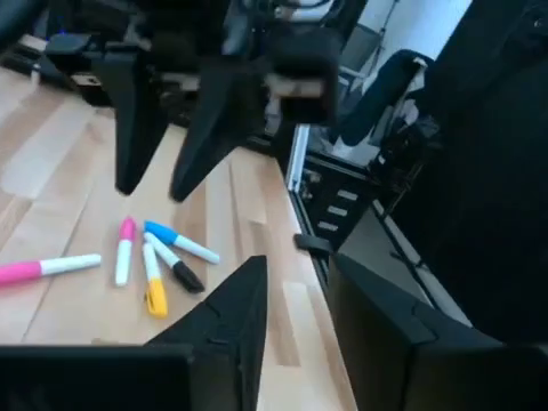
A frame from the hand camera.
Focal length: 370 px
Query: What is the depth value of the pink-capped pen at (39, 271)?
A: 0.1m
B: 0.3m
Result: B: 0.3m
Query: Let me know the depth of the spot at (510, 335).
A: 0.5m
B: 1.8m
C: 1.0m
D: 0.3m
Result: B: 1.8m
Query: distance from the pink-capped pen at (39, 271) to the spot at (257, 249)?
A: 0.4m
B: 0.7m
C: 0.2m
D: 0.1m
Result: C: 0.2m
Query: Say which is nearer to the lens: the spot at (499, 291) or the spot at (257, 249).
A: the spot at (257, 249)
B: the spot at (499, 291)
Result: A: the spot at (257, 249)
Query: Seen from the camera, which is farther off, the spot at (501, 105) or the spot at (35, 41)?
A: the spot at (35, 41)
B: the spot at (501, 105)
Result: B: the spot at (501, 105)
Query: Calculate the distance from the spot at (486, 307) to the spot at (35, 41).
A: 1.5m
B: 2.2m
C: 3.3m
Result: B: 2.2m
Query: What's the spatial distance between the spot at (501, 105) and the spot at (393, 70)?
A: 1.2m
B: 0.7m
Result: B: 0.7m
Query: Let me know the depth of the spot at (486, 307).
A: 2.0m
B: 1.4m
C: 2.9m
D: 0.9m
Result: A: 2.0m
